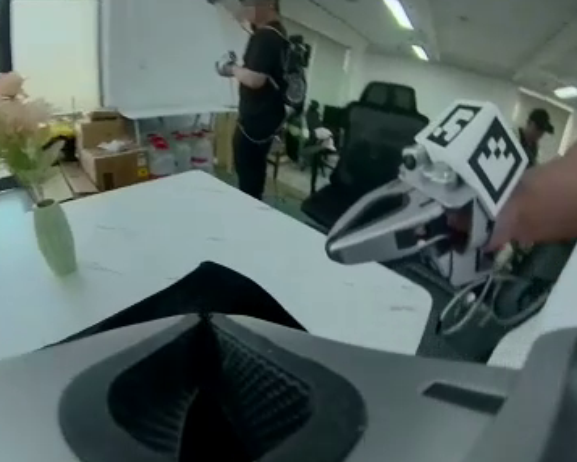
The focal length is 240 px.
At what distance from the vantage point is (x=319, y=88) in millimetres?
4726

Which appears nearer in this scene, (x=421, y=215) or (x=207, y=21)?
(x=421, y=215)

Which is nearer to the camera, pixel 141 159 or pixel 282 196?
pixel 141 159

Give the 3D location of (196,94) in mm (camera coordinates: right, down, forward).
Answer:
(-1029, -1648, 2492)

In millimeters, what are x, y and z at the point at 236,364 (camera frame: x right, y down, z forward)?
(-17, 52, 90)

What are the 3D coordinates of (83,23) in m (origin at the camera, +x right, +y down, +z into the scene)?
(-1.858, -2.054, 1.283)

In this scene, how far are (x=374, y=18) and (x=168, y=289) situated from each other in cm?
523.2

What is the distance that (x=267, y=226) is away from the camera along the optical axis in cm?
54.0

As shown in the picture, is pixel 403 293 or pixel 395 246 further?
pixel 403 293

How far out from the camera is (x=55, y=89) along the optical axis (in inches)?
54.79

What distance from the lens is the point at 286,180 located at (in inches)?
132.98

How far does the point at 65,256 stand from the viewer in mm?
269

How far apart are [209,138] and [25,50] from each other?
2.110 m

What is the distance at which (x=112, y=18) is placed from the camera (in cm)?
136.8

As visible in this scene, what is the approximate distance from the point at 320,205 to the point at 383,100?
0.768 metres

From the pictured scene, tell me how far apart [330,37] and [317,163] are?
14.838 feet

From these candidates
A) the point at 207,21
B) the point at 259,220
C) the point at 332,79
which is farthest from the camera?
the point at 332,79

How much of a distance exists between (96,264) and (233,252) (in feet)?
0.805

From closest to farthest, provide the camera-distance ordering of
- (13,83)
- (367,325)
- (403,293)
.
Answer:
(13,83)
(367,325)
(403,293)

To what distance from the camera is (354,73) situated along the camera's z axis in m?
5.091

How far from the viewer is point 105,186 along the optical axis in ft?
5.052

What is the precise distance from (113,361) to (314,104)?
168.41 inches

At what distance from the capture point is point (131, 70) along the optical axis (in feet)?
5.855
